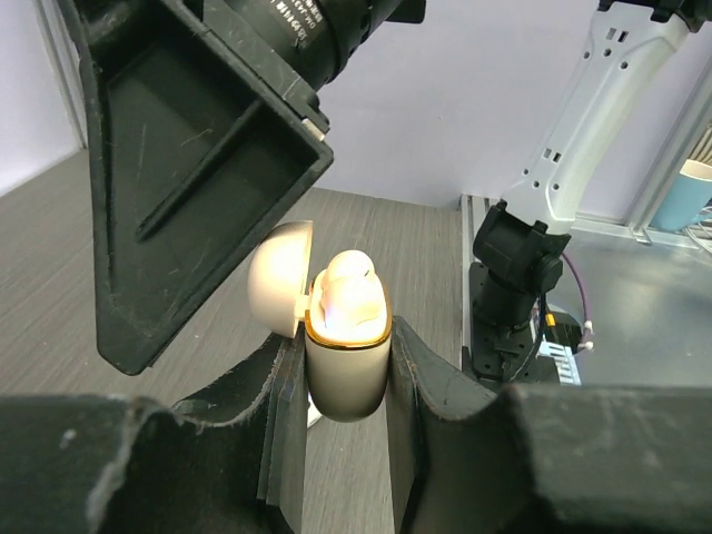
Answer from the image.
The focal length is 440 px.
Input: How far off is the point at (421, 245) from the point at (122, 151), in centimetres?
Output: 56.0
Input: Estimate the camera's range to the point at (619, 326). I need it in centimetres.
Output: 54.7
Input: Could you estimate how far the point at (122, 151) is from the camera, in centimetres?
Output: 11.3
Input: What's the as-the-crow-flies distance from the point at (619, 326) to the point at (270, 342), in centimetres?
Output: 56.2
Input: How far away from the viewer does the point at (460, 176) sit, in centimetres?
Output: 75.8
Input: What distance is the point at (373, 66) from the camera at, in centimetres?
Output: 66.6
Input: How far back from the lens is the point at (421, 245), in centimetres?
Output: 65.1
